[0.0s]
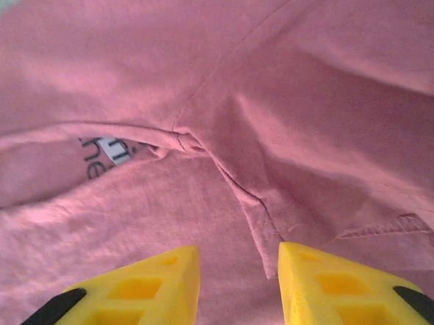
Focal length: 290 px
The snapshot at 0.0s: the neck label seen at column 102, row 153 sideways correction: 3.1 inches left
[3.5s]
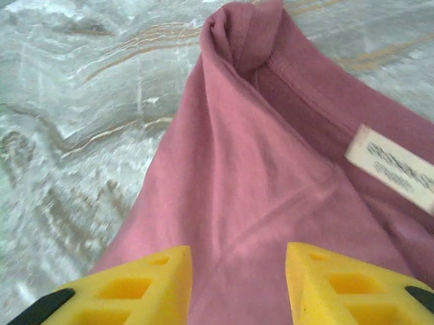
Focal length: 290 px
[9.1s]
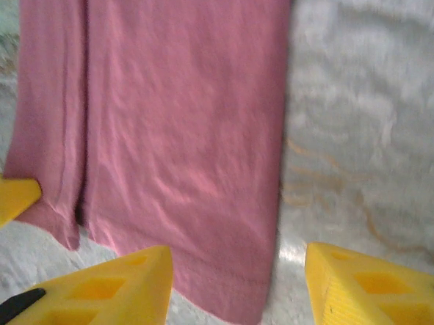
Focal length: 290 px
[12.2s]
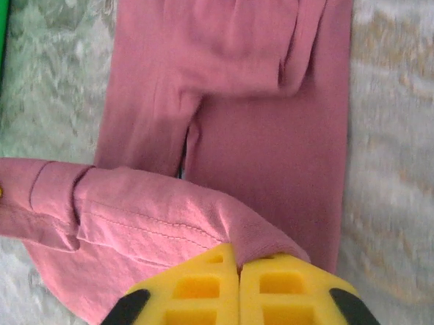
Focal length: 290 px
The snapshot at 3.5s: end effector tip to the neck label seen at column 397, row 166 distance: 3.2 inches
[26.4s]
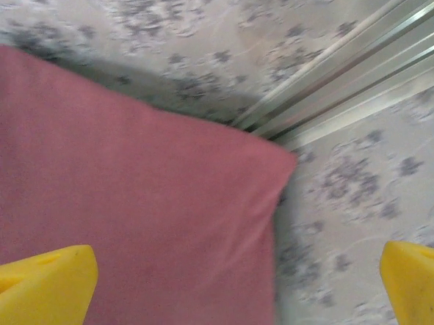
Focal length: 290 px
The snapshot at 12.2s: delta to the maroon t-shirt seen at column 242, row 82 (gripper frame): 0.1 inches right; 1.4 inches up; 4.0 inches forward
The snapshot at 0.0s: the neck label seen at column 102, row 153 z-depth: 6.7 inches
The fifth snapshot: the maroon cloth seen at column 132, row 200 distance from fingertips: 5.1 inches
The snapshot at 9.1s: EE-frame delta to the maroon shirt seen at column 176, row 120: 1.2 inches left; 0.9 inches up; 2.8 inches forward
